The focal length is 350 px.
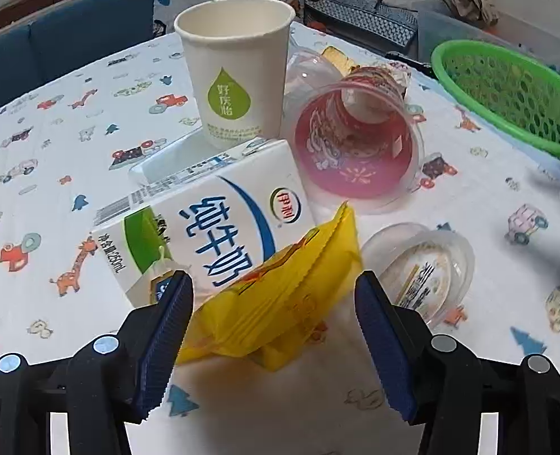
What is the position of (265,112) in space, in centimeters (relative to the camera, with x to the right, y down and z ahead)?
(-0.8, -6.5, 19.0)

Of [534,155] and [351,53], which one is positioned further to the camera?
[351,53]

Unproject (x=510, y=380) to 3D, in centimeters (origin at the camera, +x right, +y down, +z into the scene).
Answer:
(5.7, 4.0, 6.7)

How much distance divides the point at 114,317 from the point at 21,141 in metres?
0.303

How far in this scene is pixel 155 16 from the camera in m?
0.994

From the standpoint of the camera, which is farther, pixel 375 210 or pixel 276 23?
pixel 375 210

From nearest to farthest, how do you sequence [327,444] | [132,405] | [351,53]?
[132,405] < [327,444] < [351,53]

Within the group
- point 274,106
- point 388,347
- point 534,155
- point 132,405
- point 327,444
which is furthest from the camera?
point 534,155

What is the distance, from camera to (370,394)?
0.156 metres

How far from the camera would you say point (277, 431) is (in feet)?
0.484

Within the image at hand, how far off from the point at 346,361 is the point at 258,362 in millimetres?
45

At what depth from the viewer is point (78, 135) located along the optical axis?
325mm

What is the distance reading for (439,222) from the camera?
8.81 inches

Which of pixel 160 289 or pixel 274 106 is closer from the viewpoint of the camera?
pixel 160 289

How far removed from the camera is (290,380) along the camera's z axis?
164mm

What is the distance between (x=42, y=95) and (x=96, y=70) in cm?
9.6

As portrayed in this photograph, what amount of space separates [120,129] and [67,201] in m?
0.106

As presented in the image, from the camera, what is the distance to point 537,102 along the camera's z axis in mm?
420

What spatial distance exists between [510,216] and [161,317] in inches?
9.68

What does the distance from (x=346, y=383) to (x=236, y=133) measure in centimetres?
15.1

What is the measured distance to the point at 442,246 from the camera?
0.511 feet

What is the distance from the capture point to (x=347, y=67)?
0.356 metres

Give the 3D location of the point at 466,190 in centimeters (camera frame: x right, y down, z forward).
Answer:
(14.5, -2.6, 24.1)
